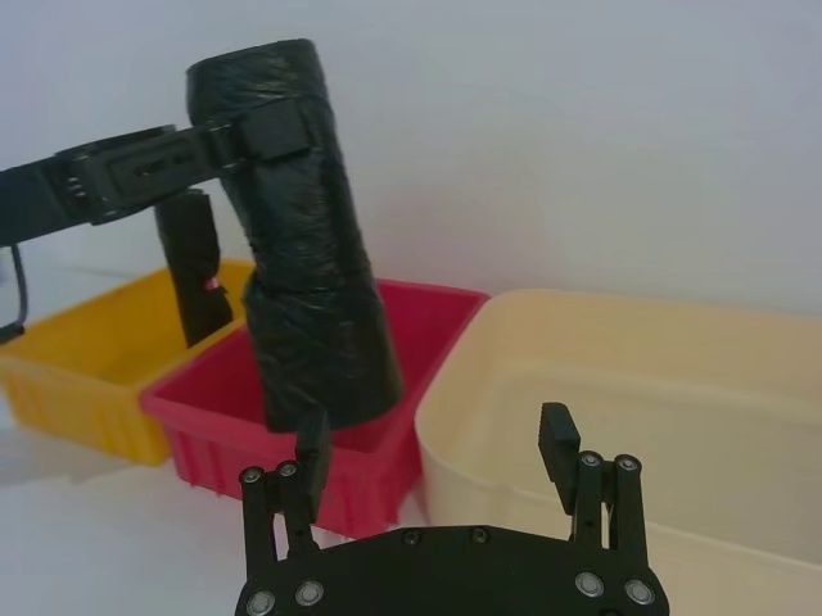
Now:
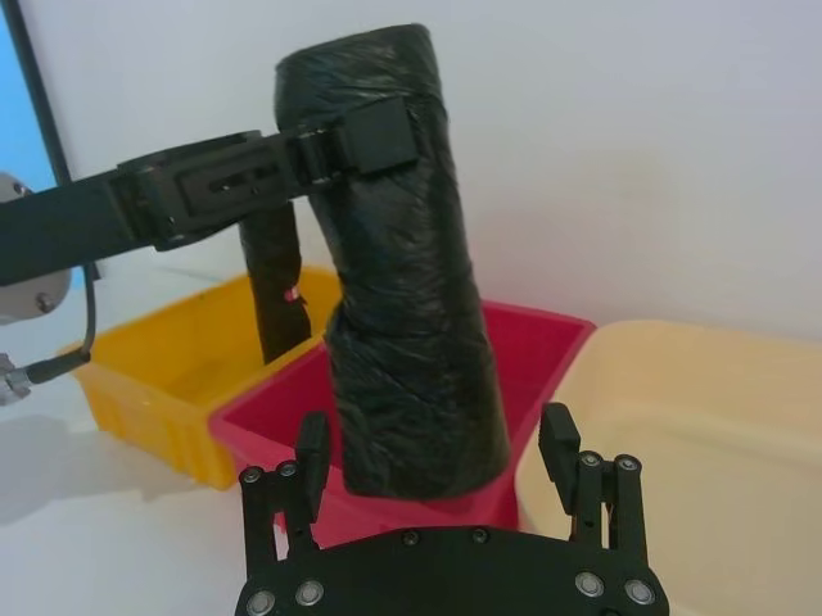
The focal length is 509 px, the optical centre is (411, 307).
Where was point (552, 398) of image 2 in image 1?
[447, 357]
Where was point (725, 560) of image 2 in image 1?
hidden
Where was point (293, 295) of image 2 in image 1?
[213, 285]
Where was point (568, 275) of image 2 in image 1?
[468, 254]
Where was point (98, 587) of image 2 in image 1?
[35, 561]
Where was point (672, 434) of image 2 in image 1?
[558, 386]
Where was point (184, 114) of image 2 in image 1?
[88, 109]
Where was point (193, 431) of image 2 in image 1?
[122, 410]
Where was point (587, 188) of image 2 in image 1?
[479, 176]
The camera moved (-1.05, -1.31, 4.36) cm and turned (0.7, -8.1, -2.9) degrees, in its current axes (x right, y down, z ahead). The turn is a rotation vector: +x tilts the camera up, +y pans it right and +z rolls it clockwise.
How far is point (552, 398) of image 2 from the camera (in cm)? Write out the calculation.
Same point in image 1: (447, 357)
Lens distortion: small
With the camera's turn undone = (447, 357) rotated by (-0.7, 8.1, 2.9) degrees = (518, 368)
Parallax in x = 518 - 552 = -34 px
Pixels from centre = 518 - 411 = 107 px
Depth = (focal length · move right - pixels from centre · move ahead) / parallax = (509 · (-1.05) - 107 · 4.36) / (-34) = (-534.45 - 466.52) / (-34) = -1000.97 / (-34) = 29.4 cm
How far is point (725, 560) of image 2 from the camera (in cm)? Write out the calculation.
Same point in image 1: hidden, so can't triangulate
Estimated depth ≈ 28.6 cm
